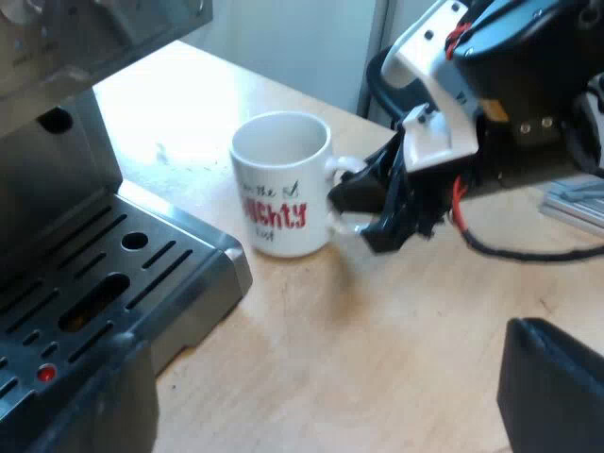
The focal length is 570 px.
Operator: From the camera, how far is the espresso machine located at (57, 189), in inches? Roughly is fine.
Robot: Approximately 16 in.
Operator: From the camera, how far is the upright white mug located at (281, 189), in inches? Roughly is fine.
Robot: Approximately 17 in.
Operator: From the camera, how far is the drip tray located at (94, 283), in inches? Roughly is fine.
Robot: Approximately 15 in.
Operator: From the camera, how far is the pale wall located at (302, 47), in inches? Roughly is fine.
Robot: Approximately 58 in.
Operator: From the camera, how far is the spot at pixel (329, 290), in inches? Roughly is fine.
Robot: Approximately 19 in.
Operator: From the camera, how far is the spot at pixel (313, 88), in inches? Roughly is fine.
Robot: Approximately 60 in.
